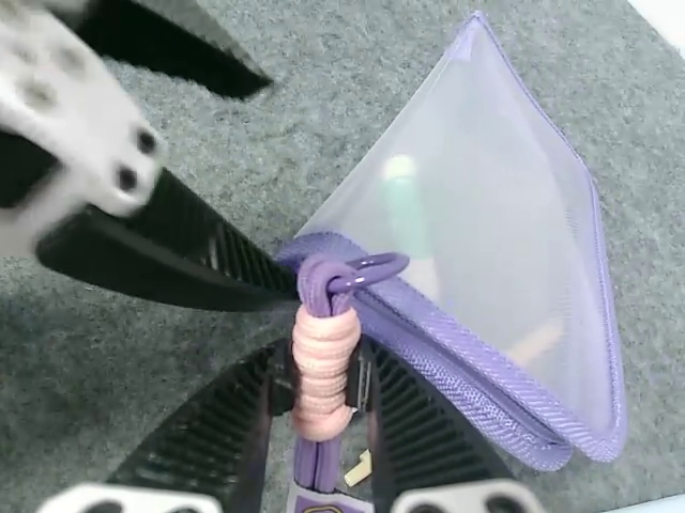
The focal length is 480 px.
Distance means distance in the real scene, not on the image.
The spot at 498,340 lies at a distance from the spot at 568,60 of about 24.2 cm.
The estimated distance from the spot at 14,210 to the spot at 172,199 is 2.9 cm.
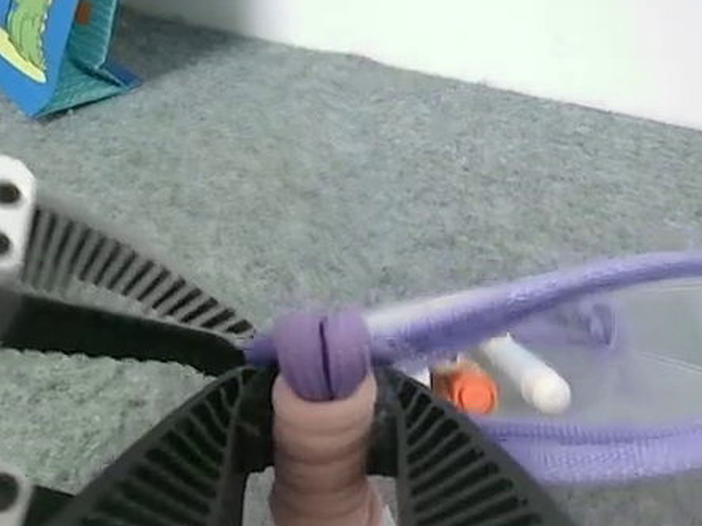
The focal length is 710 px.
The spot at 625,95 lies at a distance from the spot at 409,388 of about 43.4 cm.
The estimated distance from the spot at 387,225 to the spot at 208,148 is 15.5 cm.
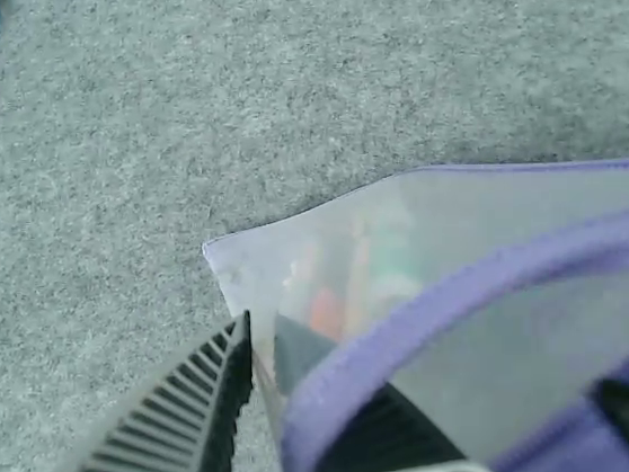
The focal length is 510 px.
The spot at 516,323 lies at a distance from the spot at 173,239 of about 19.8 cm.
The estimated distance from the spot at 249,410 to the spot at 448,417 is 10.3 cm.
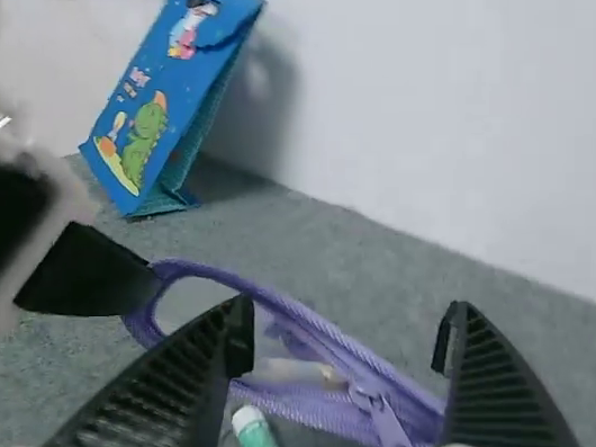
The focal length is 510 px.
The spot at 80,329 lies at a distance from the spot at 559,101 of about 43.6 cm.
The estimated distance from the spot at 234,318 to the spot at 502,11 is 42.1 cm.
